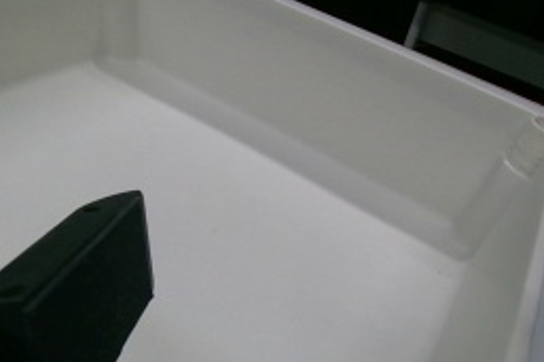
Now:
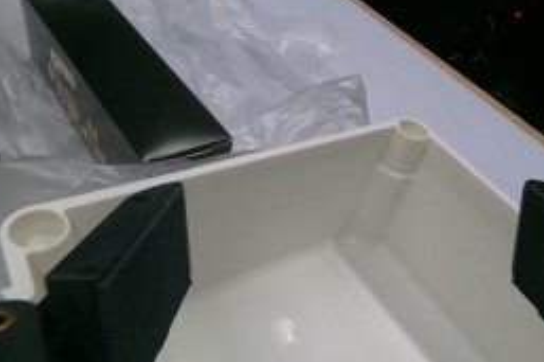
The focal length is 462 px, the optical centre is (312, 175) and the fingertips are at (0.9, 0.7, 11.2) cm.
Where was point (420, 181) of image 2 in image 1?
out of view
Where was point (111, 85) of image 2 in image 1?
out of view
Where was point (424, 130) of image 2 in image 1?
out of view
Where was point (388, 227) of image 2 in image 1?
[138, 39]
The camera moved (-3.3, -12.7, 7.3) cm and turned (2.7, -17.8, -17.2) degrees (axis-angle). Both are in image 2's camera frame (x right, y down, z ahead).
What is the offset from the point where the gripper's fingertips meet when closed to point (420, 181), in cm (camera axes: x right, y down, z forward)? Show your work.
Same point in image 1: out of view, so can't triangulate
Estimated depth ≈ 24.8 cm
Right of the camera = (x - centre x) × depth / focal length = (420 - 312) × 24.8 / 462 = 5.8 cm
Down from the camera = (y - centre y) × depth / focal length = (181 - 175) × 24.8 / 462 = 0.3 cm
From the fingertips = (right, down, depth) - fingertips = (5.8, 0.3, 24.8) - (0.9, 0.7, 11.2) = (4.9, -0.4, 13.6) cm
Between the fingers? no
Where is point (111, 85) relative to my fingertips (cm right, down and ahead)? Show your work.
Same point in image 1: out of view, so can't triangulate
Estimated depth ≈ 24.0 cm
Right of the camera = (x - centre x) × depth / focal length = (111 - 312) × 24.0 / 462 = -10.4 cm
Down from the camera = (y - centre y) × depth / focal length = (85 - 175) × 24.0 / 462 = -4.7 cm
From the fingertips = (right, down, depth) - fingertips = (-10.4, -4.7, 24.0) - (0.9, 0.7, 11.2) = (-11.3, -5.4, 12.8) cm
Between the fingers? no
